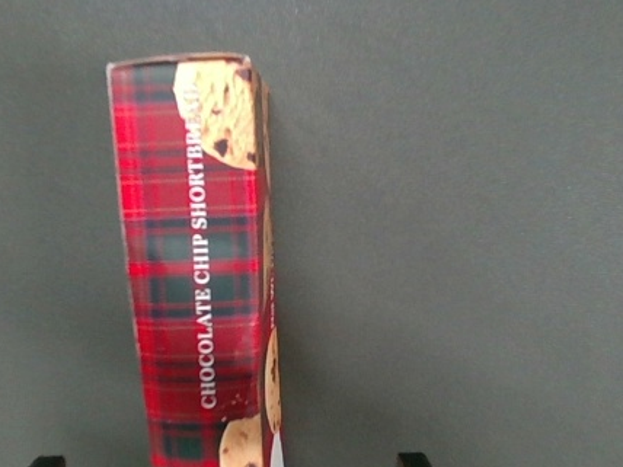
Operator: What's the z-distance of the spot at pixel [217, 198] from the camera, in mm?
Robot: The camera is 159 millimeters from the spot at pixel [217, 198].
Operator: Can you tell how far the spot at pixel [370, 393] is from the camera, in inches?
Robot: I'd say 10.3 inches.
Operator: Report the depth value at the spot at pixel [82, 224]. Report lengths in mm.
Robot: About 239 millimeters from the camera.
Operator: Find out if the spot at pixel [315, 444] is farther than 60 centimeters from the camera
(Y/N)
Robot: N
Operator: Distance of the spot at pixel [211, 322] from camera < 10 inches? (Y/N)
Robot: Y
